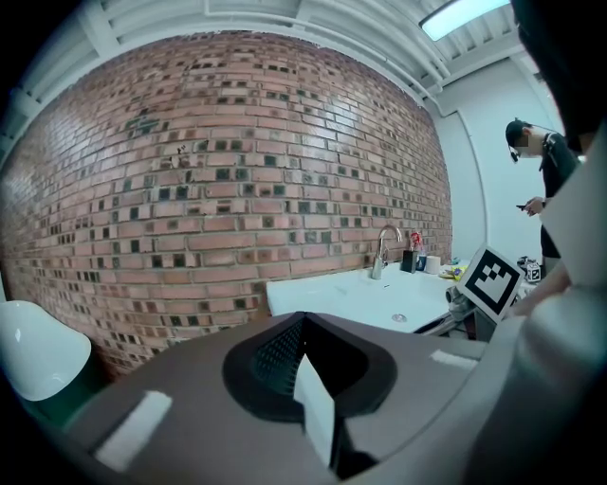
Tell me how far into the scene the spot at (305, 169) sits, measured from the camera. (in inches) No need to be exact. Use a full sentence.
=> In camera coordinates, the spot at (305, 169) has a depth of 22 inches.
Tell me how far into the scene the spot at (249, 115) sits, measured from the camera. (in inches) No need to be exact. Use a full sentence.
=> In camera coordinates, the spot at (249, 115) has a depth of 18 inches.
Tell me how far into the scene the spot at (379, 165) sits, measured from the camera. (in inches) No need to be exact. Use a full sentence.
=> In camera coordinates, the spot at (379, 165) has a depth of 27 inches.
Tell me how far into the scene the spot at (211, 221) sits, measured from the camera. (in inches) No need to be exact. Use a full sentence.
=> In camera coordinates, the spot at (211, 221) has a depth of 18 inches.
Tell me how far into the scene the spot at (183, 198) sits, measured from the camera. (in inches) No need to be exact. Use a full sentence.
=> In camera coordinates, the spot at (183, 198) has a depth of 16 inches.
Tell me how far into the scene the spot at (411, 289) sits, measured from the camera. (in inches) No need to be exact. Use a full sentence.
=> In camera coordinates, the spot at (411, 289) has a depth of 21 inches.
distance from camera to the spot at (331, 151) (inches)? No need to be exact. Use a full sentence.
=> Relative to the camera, the spot at (331, 151) sits at a depth of 23 inches.
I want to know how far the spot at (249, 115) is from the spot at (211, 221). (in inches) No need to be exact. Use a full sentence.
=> The Euclidean distance from the spot at (249, 115) to the spot at (211, 221) measures 18 inches.
